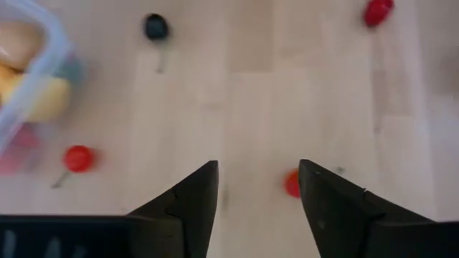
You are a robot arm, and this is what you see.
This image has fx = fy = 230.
<question>If I wanted my jaws lined up with the tan potato at pixel (x=21, y=34), how far would I slide sideways (centimetres)? Positive means left.</question>
<answer>20.2</answer>
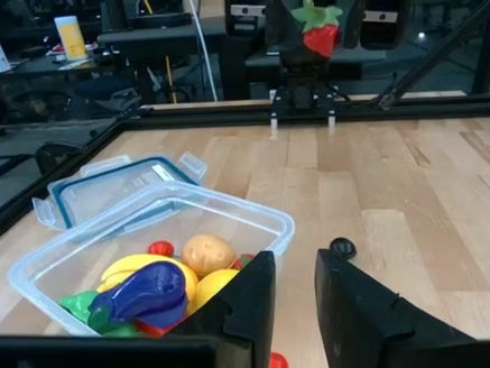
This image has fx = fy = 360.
<question>If I wanted my jaws lined up with the tan potato at pixel (x=209, y=254), how far would I slide sideways (centimetres)? Positive means left.</question>
<answer>5.9</answer>
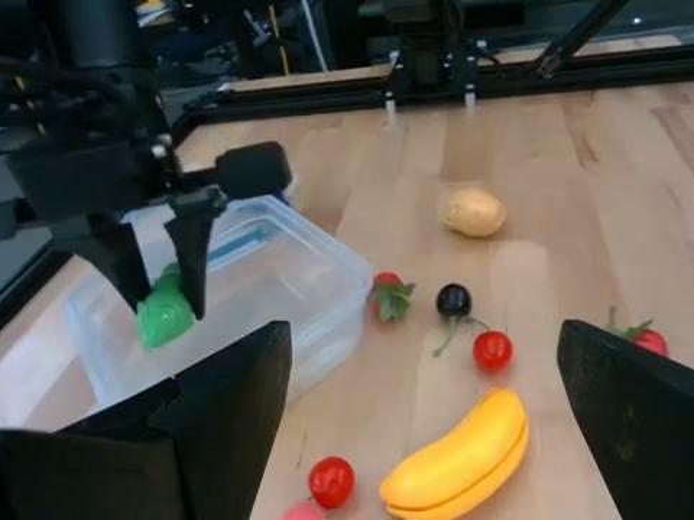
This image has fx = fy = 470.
<question>If I wanted my jaws lined up with the red cherry tomato at pixel (x=492, y=348), how far would I slide sideways (centimetres)? Positive means left.</question>
<answer>-6.4</answer>
